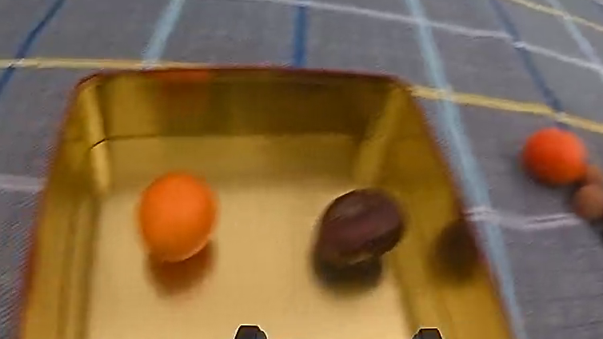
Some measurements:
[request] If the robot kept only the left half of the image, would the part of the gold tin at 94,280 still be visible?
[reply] yes
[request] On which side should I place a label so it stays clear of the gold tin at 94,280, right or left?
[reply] right
